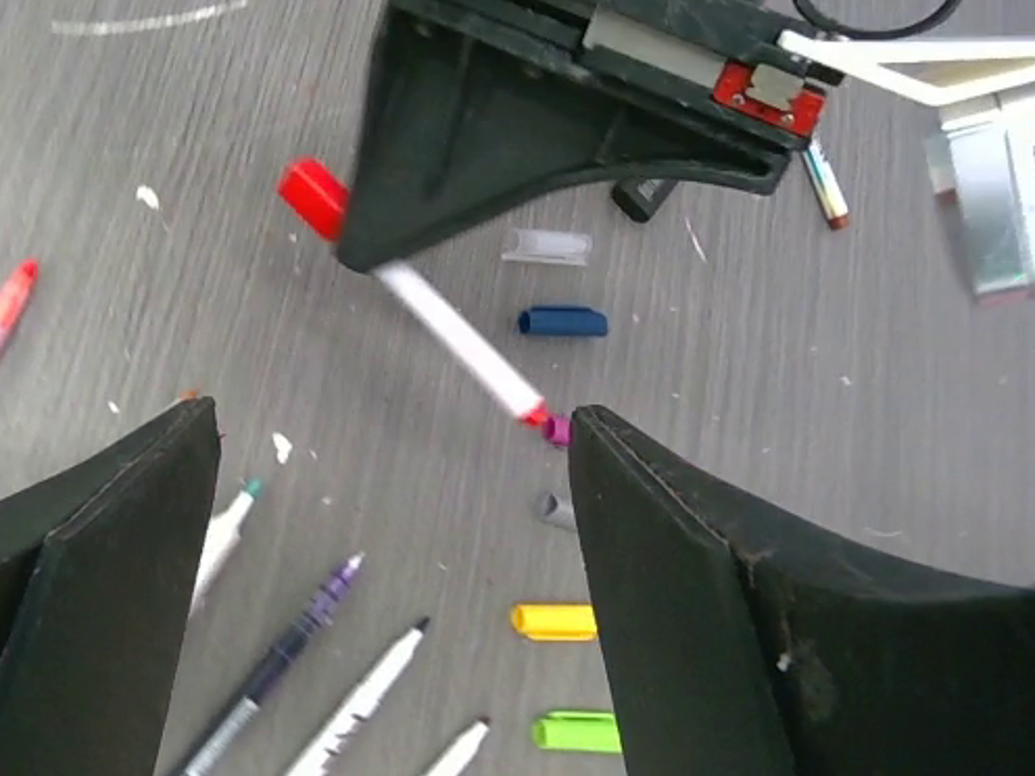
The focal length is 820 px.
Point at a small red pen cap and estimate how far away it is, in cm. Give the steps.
Pixel: (318, 197)
Edge pixels: (289, 167), (342, 221)
Apparent size = √((342 − 289)² + (221 − 167)²) = 76 px
Physical size ≈ 2.3 cm
Distance from the camera = focal length × physical size ÷ apparent size = 820 × 2.3 ÷ 76 = 24.8 cm
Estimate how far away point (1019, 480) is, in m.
0.500
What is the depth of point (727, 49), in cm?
15.8
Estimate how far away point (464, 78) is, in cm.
20.1
